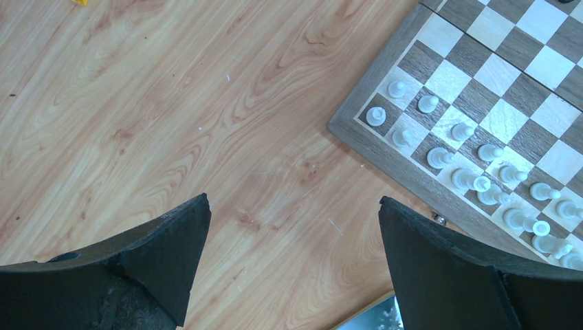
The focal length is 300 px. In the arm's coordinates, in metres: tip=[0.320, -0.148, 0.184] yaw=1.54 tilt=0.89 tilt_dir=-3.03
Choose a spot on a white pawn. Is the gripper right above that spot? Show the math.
White pawn: pixel (543, 192)
Where the gripper would land: (322, 182)
Offset right in the picture ≈ 0.198 m
Offset up in the picture ≈ -0.004 m
Picture right, in the arm's axes = (cos(yaw), sin(yaw)) = (cos(1.54), sin(1.54)) = (0.031, 1.000)
Picture up, in the arm's axes = (-sin(yaw), cos(yaw)) = (-1.000, 0.031)
Move = offset right * picture right + offset up * picture up = 0.198 * (0.031, 1.000) + (-0.004) * (-1.000, 0.031) = (0.010, 0.198) m
Target = tip + move = (0.320, -0.148) + (0.010, 0.198) = (0.330, 0.050) m
Distance to move = sqrt(0.010^2 + 0.198^2) = 0.198 m
Lined up (within 0.02 m)? 0.198 >= 0.02, so no
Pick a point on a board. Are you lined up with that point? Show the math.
Board: pixel (511, 97)
Where the gripper would land: (322, 182)
Offset right in the picture ≈ 0.171 m
Offset up in the picture ≈ 0.081 m
Picture right, in the arm's axes = (cos(yaw), sin(yaw)) = (cos(1.54), sin(1.54)) = (0.031, 1.000)
Picture up, in the arm's axes = (-sin(yaw), cos(yaw)) = (-1.000, 0.031)
Move = offset right * picture right + offset up * picture up = 0.171 * (0.031, 1.000) + 0.081 * (-1.000, 0.031) = (-0.076, 0.174) m
Target = tip + move = (0.320, -0.148) + (-0.076, 0.174) = (0.244, 0.026) m
Distance to move = sqrt((-0.076)^2 + 0.174^2) = 0.190 m
Lined up (within 0.02 m)? 0.190 >= 0.02, so no
